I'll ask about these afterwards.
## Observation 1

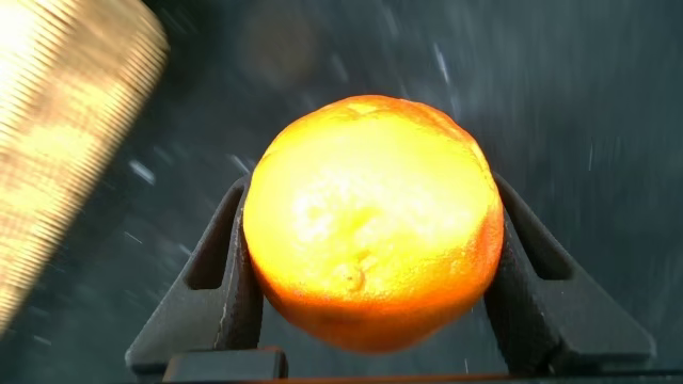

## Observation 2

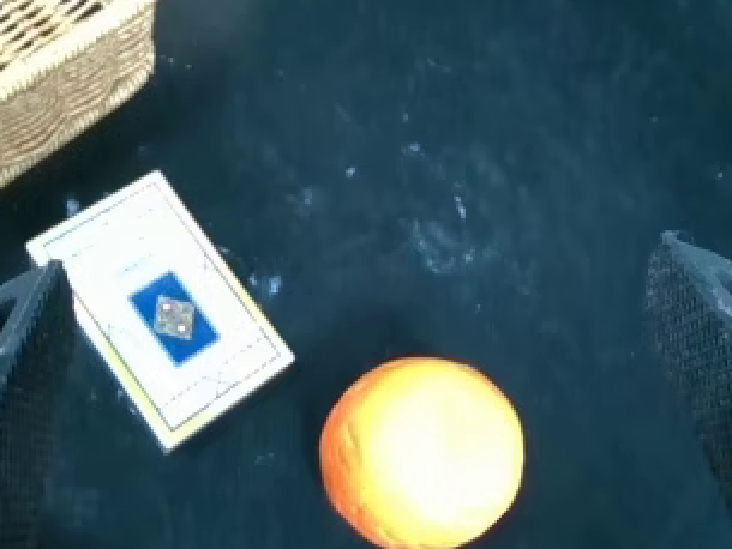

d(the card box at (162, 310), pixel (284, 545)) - 10.2 centimeters
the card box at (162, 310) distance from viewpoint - 29.1 centimeters
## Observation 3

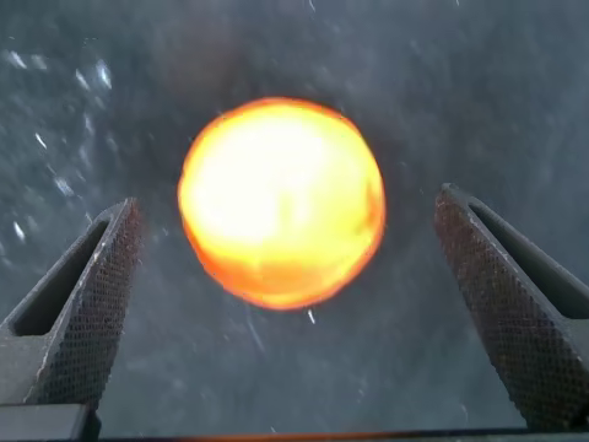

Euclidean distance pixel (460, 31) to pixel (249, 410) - 20.0 centimeters
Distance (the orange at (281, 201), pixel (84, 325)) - 5.8 centimeters
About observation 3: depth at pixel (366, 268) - 18.9 centimeters
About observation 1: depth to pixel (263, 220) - 8.5 centimeters
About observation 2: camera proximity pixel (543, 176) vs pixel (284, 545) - pixel (284, 545)
